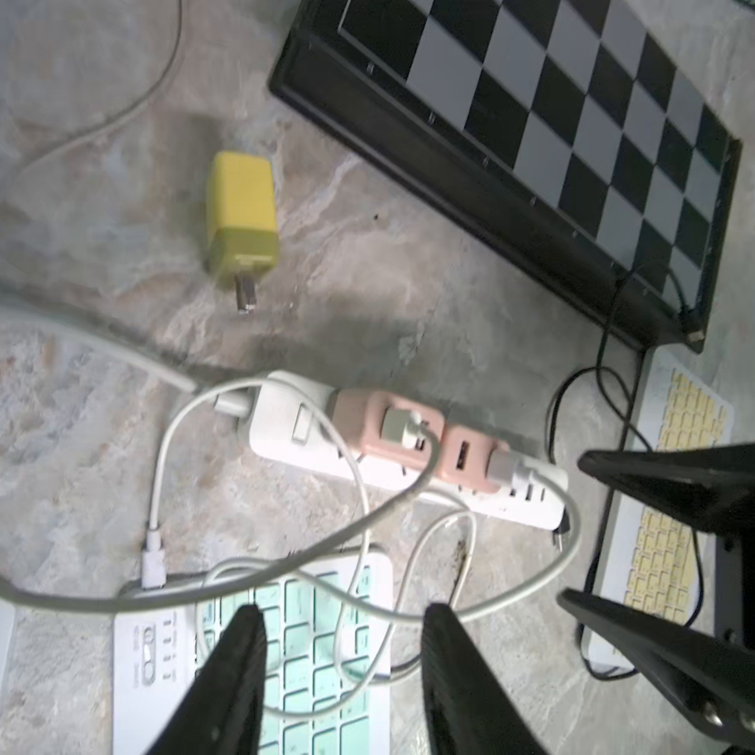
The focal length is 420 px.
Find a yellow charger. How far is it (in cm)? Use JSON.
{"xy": [241, 208], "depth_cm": 18.3}
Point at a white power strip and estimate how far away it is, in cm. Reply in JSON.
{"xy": [283, 431], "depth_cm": 21.6}
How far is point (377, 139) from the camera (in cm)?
23.8
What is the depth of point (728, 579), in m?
0.205
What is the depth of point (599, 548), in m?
0.341
